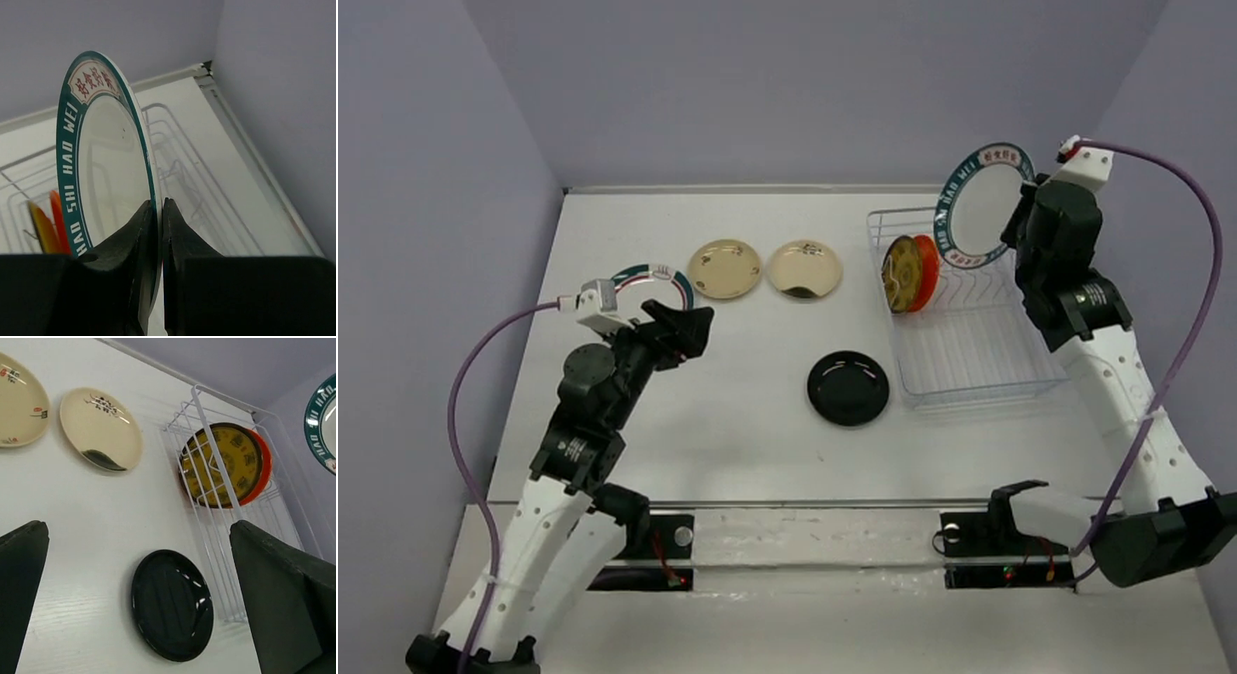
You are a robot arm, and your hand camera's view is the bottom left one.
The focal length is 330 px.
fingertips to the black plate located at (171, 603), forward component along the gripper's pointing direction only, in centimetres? About 8.4 cm
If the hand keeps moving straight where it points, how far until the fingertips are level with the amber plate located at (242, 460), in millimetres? About 305 mm
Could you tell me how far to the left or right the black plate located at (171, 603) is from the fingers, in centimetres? 3.3 cm to the right
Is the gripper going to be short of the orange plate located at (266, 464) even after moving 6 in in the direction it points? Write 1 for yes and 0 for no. 1
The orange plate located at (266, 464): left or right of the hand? Right
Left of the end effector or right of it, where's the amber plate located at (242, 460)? Right
